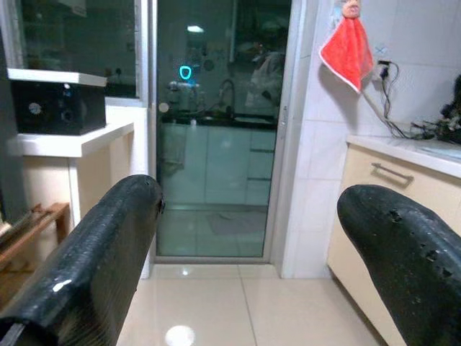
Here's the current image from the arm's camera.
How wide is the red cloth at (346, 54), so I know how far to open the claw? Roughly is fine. The width across the red cloth at (346, 54) works out to 0.16 metres.
